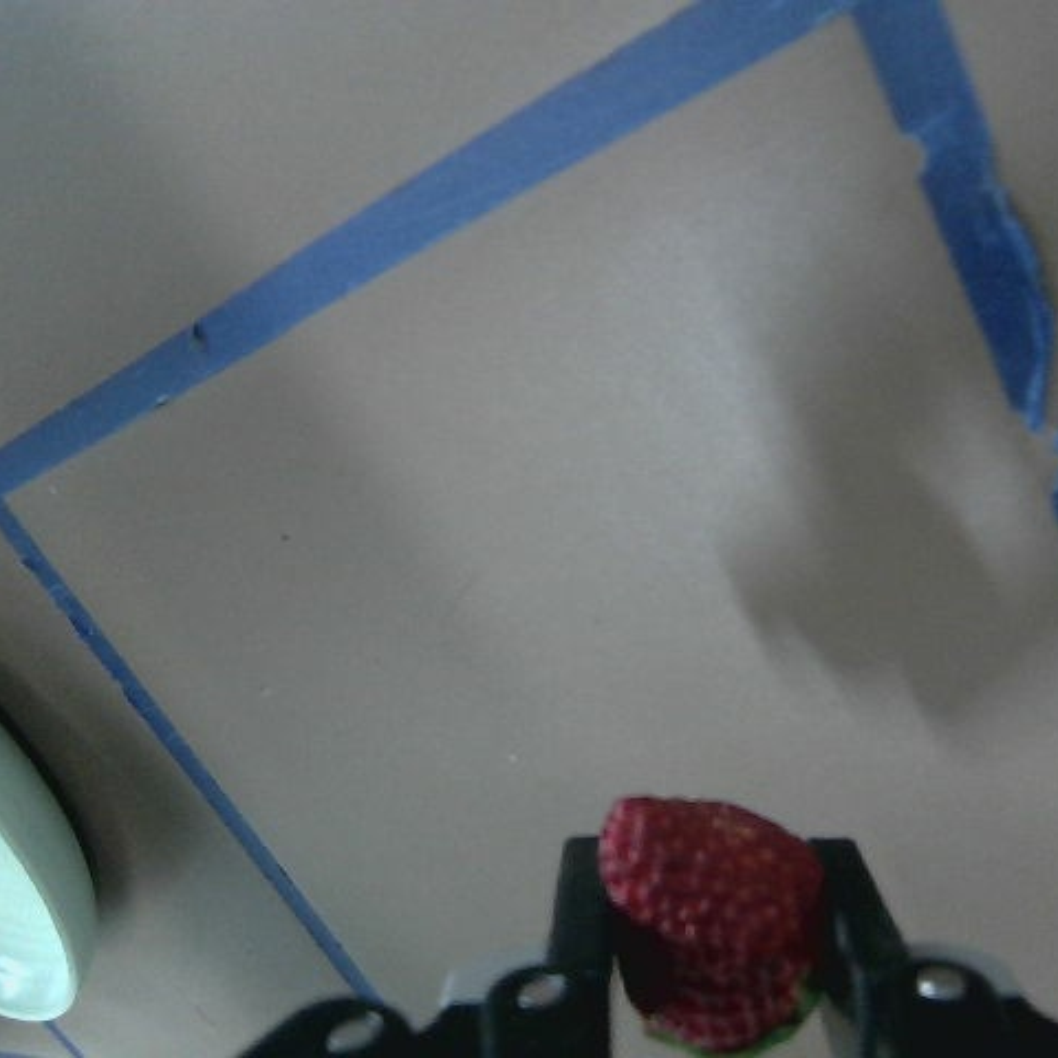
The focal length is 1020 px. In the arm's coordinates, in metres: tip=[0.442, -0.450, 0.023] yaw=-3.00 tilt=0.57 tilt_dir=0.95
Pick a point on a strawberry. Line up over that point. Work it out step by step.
Strawberry: at (710, 887)
Spot straight below the gripper: (776, 762)
Offset right in the picture ≈ 0.008 m, ignoring height (the point only appears left of the landing spot because of the viewpoint)
Offset up in the picture ≈ 0.027 m, ignoring height (the point only appears below the landing spot because of the viewpoint)
Picture right, in the arm's axes = (cos(yaw), sin(yaw)) = (cos(-3.00), sin(-3.00)) = (-0.990, -0.141)
Picture up, in the arm's axes = (-sin(yaw), cos(yaw)) = (0.141, -0.990)
Move = offset right · picture right + offset up · picture up = 0.008 · (-0.990, -0.141) + 0.027 · (0.141, -0.990) = (-0.004, -0.028) m
New position = tip + move = (0.442, -0.450) + (-0.004, -0.028) = (0.438, -0.478) m
Length of the move = √((-0.004)² + (-0.028)²) = 0.028 m
Lined up before moving (within 0.02 m)? 0.028 ≥ 0.02, so no
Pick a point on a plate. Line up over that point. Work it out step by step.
Plate: at (9, 902)
Spot straight below the gripper: (776, 762)
Offset right in the picture ≈ -0.271 m
Offset up in the picture ≈ -0.152 m
Picture right, in the arm's axes = (cos(yaw), sin(yaw)) = (cos(-3.00), sin(-3.00)) = (-0.990, -0.141)
Picture up, in the arm's axes = (-sin(yaw), cos(yaw)) = (0.141, -0.990)
Move = offset right · picture right + offset up · picture up = -0.271 · (-0.990, -0.141) + (-0.152) · (0.141, -0.990) = (0.247, 0.189) m
New position = tip + move = (0.442, -0.450) + (0.247, 0.189) = (0.689, -0.261) m
Length of the move = √(0.247² + 0.189²) = 0.311 m
Lined up before moving (within 0.02 m)? 0.311 ≥ 0.02, so no
